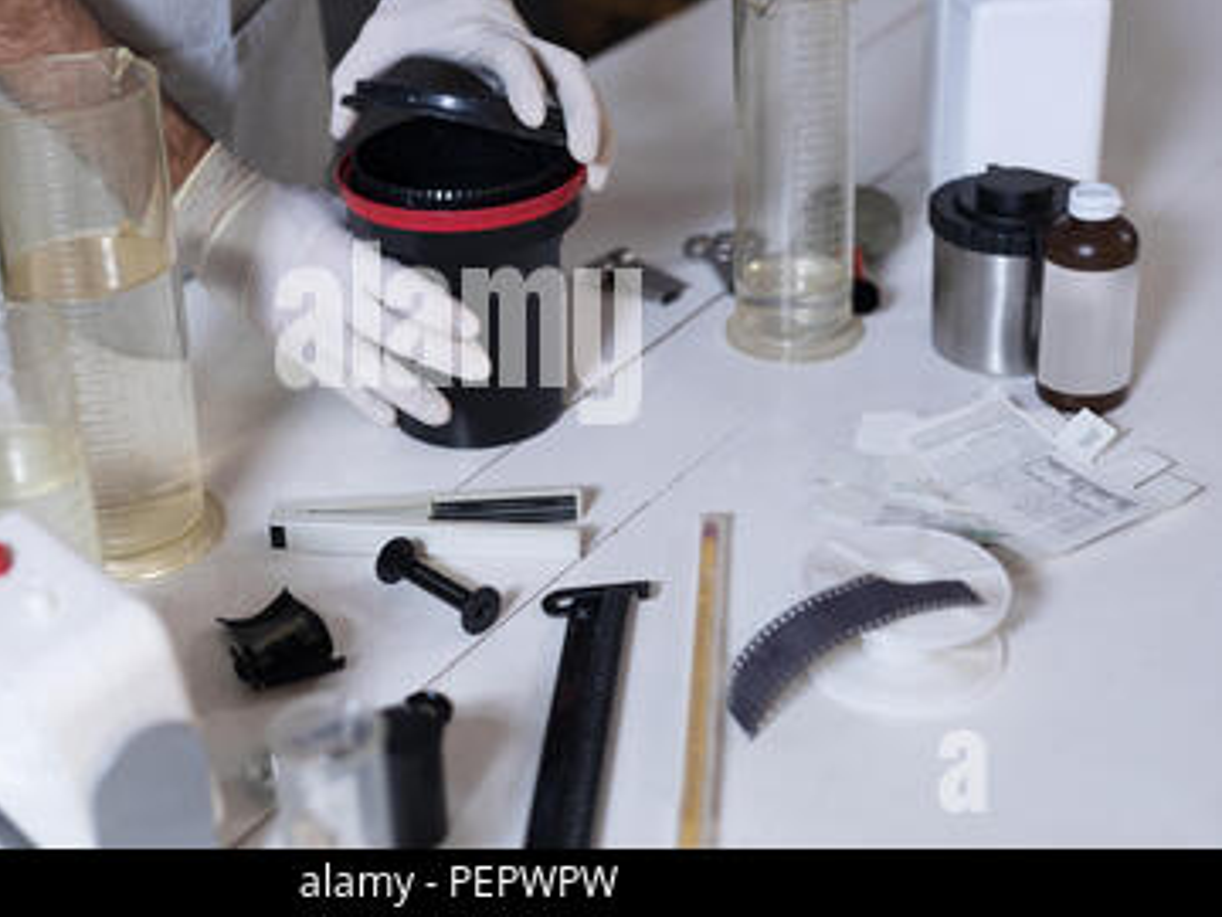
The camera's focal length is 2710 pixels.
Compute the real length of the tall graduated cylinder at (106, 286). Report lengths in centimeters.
I'd put the tall graduated cylinder at (106, 286) at 29 centimeters.
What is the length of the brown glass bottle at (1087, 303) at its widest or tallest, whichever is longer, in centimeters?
It's about 13 centimeters long.
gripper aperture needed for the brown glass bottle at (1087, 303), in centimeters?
Maybe 5 centimeters.
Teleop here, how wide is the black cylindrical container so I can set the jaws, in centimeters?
Somewhere near 12 centimeters.
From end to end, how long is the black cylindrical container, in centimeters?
Roughly 23 centimeters.
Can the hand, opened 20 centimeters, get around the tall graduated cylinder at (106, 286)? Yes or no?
Yes.
